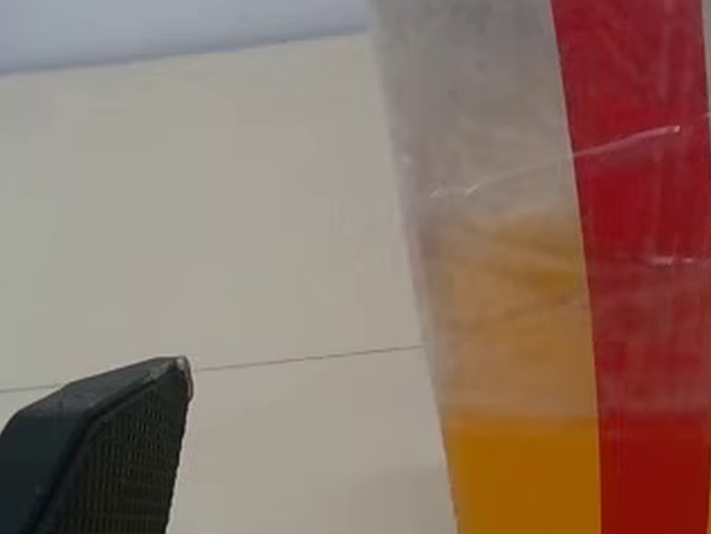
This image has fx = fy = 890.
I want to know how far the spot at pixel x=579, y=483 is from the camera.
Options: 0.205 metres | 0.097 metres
0.097 metres
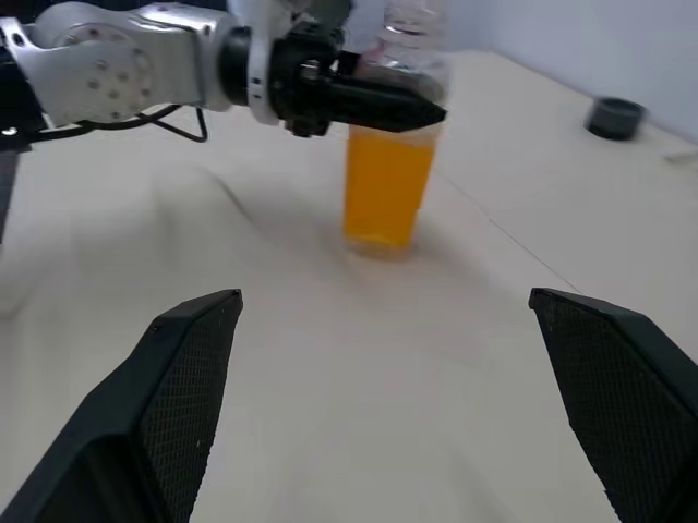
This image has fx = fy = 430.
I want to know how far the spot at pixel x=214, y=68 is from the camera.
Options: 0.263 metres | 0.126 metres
0.263 metres
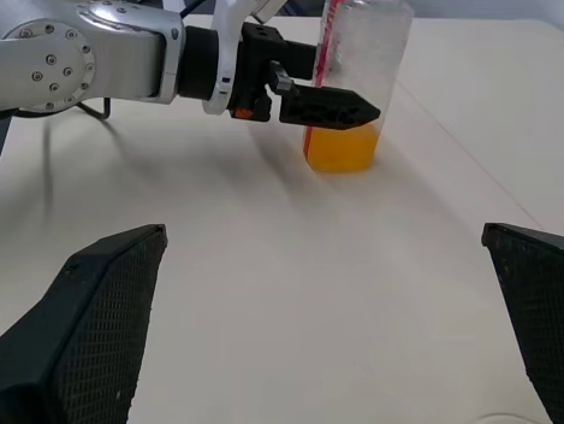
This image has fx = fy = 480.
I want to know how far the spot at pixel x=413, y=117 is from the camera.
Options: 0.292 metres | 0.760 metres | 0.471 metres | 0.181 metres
0.471 metres
